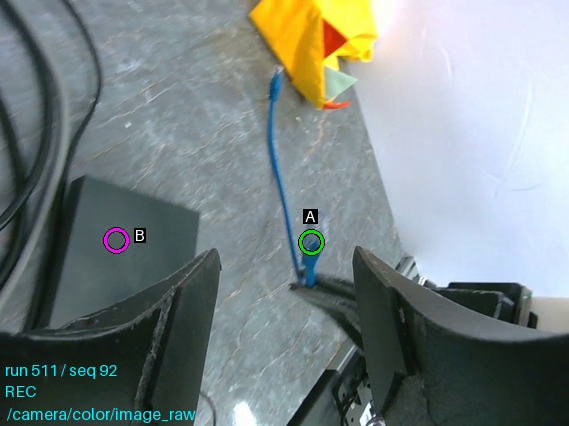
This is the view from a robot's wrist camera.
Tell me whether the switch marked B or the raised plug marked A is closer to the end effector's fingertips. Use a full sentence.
Between the switch marked B and the raised plug marked A, my fingertips are closest to the raised plug.
